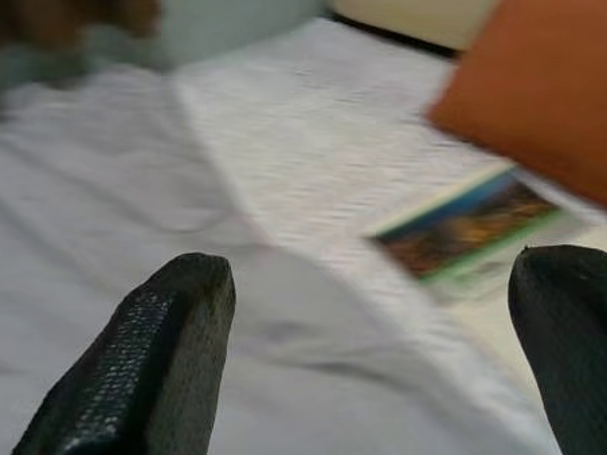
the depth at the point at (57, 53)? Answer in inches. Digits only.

34.7

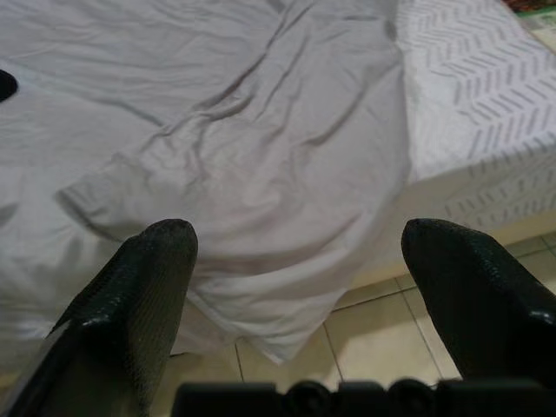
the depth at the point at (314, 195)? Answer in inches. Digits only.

13.6

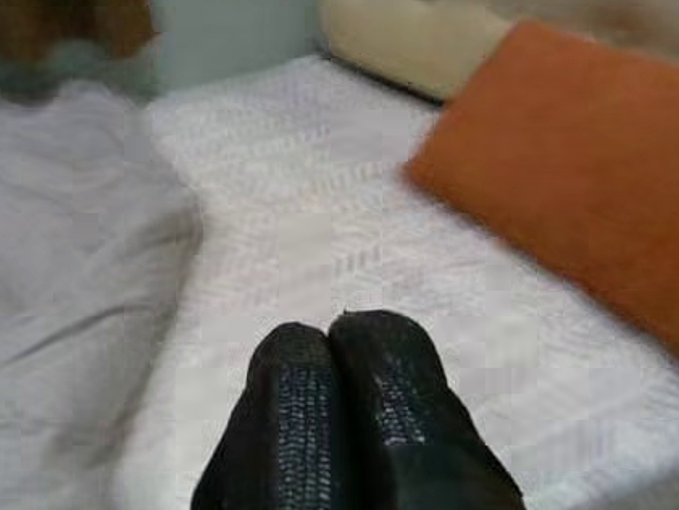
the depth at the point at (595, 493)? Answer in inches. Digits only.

18.6

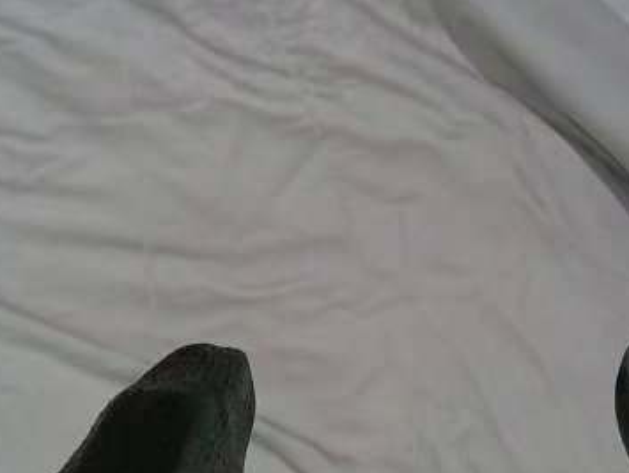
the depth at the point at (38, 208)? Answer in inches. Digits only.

16.5

